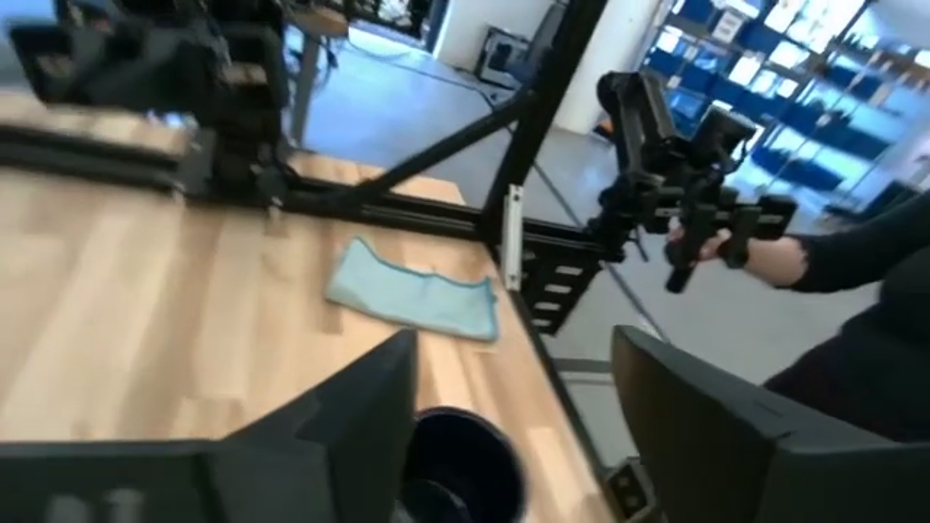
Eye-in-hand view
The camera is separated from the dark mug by 0.378 metres.
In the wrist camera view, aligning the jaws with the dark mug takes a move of 0.016 metres left and 0.228 metres down.
